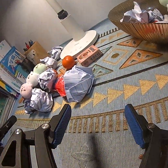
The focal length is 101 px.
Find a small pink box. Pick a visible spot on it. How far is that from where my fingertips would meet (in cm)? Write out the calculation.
Where the fingertips would meet: at (98, 107), depth ≈ 12.9 cm
Small pink box: at (89, 55), depth ≈ 23.3 cm
Ahead = object depth − fingertip depth = 23.3 − 12.9 = 10.4 cm
Right of the fingertips ≈ -1.9 cm
Down from the fingertips ≈ -9.3 cm
Total distance = √(ahead² + right² + down²) = √(10.4² + (-1.9)² + (-9.3)²) = 14.1 cm
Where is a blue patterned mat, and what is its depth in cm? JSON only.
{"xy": [153, 81], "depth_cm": 13.4}
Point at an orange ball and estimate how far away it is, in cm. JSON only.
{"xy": [68, 62], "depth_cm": 26.4}
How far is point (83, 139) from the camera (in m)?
0.133
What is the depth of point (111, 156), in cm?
10.0
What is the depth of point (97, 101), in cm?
16.6
